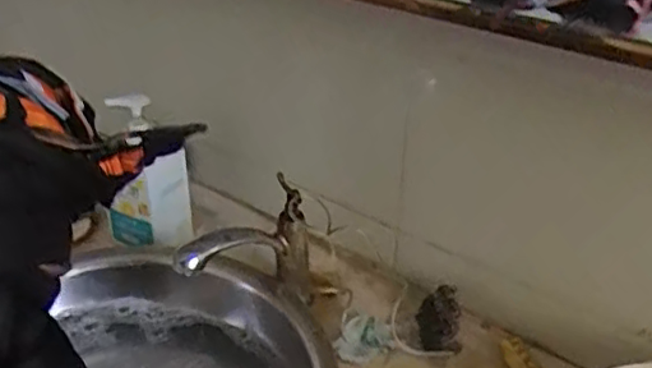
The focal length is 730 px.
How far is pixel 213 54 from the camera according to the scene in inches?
30.82

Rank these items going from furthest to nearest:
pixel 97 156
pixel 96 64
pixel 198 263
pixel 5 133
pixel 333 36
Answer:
pixel 333 36 > pixel 96 64 > pixel 198 263 > pixel 97 156 > pixel 5 133

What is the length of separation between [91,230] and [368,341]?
34.0cm

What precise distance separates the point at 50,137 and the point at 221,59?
476 mm

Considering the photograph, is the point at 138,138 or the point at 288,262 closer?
the point at 138,138

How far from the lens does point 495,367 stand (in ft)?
2.16

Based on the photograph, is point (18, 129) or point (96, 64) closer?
point (18, 129)

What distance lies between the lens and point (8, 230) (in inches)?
12.06

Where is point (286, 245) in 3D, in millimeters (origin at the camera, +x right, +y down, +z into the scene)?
(-38, 59, 700)

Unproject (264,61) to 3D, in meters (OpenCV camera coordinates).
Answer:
(-0.071, -0.141, 0.846)

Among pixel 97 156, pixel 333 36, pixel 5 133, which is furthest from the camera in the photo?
pixel 333 36

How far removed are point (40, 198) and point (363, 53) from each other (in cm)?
64.5

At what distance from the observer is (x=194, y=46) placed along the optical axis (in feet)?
2.49

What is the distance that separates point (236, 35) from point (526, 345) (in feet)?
1.40

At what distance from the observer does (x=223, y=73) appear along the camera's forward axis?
2.698 ft

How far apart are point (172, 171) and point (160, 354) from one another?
179 mm

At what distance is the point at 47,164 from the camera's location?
1.062ft

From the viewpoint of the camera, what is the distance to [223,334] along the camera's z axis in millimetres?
686

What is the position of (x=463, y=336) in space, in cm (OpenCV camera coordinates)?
(13.0, 14.3, 68.5)

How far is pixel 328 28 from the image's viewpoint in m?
0.86

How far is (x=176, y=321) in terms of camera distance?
703 mm

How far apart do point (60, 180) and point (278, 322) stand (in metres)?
0.36

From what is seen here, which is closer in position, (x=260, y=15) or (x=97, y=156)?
(x=97, y=156)
